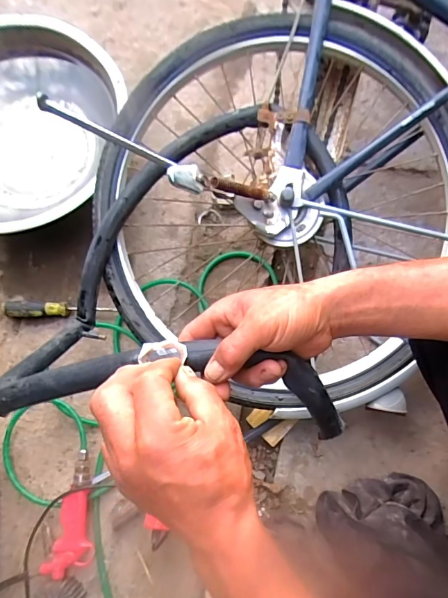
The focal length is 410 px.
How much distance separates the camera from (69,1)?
94.8 centimetres

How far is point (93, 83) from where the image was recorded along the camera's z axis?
788 millimetres

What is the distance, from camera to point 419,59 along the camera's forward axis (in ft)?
2.06

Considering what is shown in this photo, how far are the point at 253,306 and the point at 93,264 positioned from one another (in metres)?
0.35

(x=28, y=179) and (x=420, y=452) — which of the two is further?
(x=28, y=179)

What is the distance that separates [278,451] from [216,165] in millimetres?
540

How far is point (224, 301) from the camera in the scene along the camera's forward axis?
354 millimetres

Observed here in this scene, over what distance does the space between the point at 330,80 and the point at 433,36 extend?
29.5 cm

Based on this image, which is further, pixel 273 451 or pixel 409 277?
pixel 273 451

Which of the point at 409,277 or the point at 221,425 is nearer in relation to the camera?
the point at 221,425

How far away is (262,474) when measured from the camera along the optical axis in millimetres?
622

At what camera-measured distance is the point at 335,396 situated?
566mm

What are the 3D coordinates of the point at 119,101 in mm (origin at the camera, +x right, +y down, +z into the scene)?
(-157, -298, 734)

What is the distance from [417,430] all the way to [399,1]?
69.9cm

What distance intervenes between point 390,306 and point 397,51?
46.8cm

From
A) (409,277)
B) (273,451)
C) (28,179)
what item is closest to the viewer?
(409,277)

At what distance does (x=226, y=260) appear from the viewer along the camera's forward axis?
74.2 cm

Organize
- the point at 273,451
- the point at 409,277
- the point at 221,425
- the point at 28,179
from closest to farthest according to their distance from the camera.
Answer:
the point at 221,425, the point at 409,277, the point at 273,451, the point at 28,179

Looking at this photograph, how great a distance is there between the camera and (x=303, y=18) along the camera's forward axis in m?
0.64

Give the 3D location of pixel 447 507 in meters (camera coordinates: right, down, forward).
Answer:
(0.351, 0.328, 0.562)

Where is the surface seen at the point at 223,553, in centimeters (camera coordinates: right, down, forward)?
(0.1, 16.3, 23.7)

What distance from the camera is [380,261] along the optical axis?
698 millimetres

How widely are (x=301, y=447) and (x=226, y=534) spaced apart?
0.41m
